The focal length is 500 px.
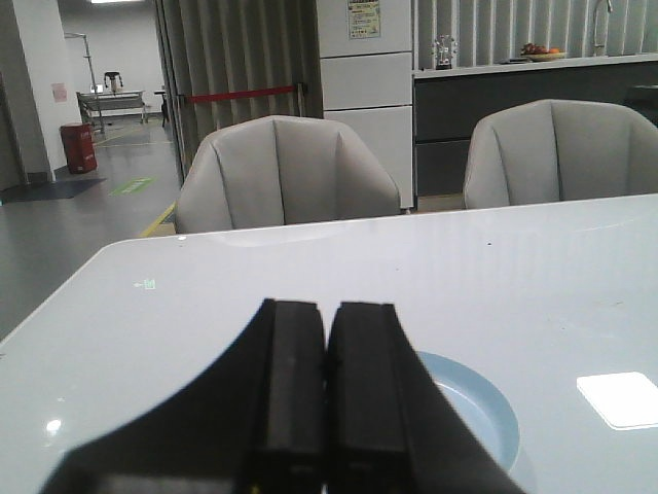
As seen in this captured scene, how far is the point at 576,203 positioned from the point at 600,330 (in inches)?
18.90

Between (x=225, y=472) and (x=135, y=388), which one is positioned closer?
(x=225, y=472)

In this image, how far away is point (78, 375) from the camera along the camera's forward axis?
19.54 inches

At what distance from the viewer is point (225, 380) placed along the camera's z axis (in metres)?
0.083

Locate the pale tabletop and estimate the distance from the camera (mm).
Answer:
[309,279], 680 mm

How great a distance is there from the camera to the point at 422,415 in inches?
3.11

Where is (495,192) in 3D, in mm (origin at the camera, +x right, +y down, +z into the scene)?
(344, -65, 1053)

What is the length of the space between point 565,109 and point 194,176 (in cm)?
82.8

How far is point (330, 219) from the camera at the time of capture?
1.179 metres

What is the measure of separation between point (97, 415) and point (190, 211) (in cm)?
64.9

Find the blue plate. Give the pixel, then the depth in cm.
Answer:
(483, 413), 40.0 cm

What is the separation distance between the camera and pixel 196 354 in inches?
20.29

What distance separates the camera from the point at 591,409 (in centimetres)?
39.4

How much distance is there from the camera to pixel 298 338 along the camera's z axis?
0.100 m

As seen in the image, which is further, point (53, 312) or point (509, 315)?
point (53, 312)

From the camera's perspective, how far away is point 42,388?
48.0 cm

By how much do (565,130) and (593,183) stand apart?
13.1 centimetres

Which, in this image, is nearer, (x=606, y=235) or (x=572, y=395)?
(x=572, y=395)

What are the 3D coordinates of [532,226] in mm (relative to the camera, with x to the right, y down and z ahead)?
(326, 4, 816)
